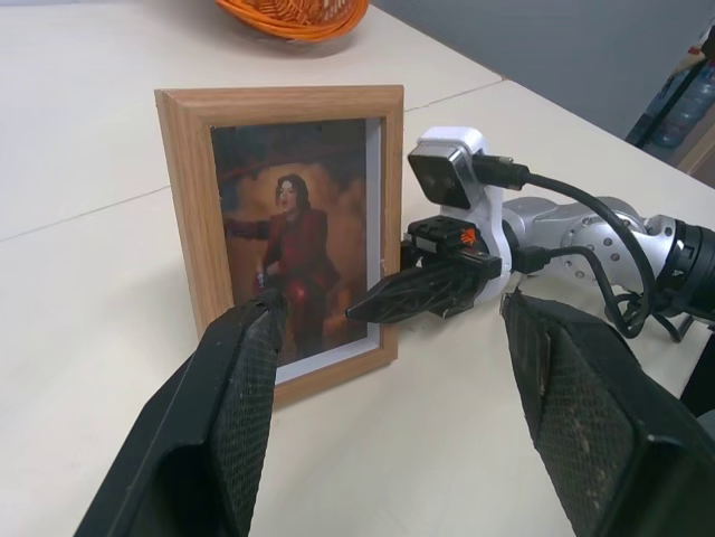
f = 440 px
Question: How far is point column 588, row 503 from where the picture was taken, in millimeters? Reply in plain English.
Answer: The distance between the lens and point column 588, row 503 is 68 mm.

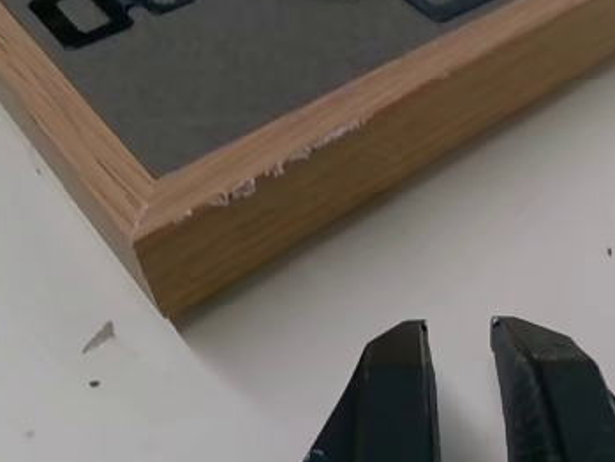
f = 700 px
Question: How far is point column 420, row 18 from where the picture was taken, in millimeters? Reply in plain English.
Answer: The distance between the lens and point column 420, row 18 is 145 mm.

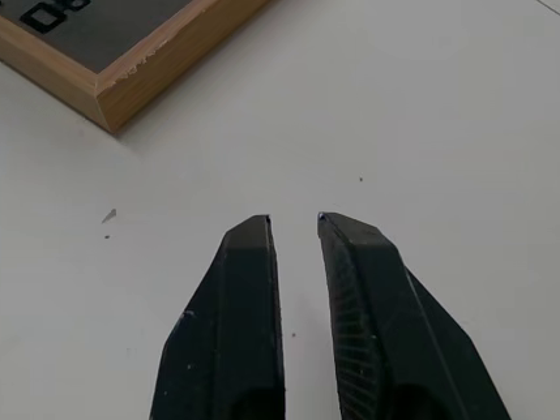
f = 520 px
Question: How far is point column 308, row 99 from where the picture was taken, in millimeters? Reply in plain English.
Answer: The distance between the lens and point column 308, row 99 is 213 mm.

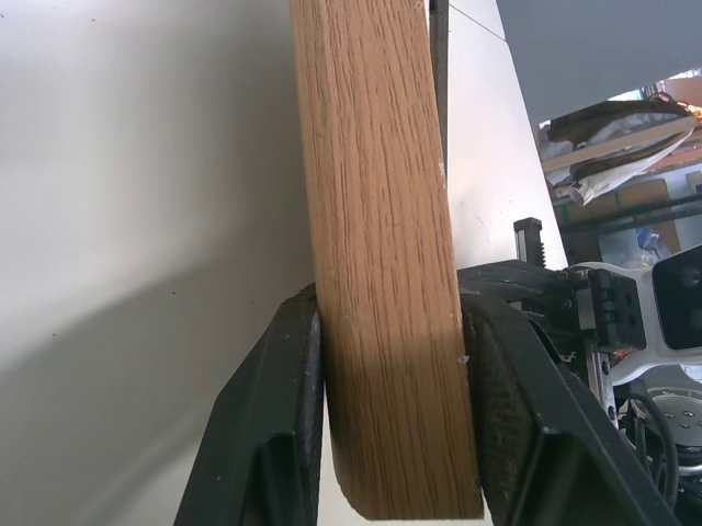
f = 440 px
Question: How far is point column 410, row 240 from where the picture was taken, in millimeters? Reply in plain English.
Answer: The distance between the lens and point column 410, row 240 is 79 mm.

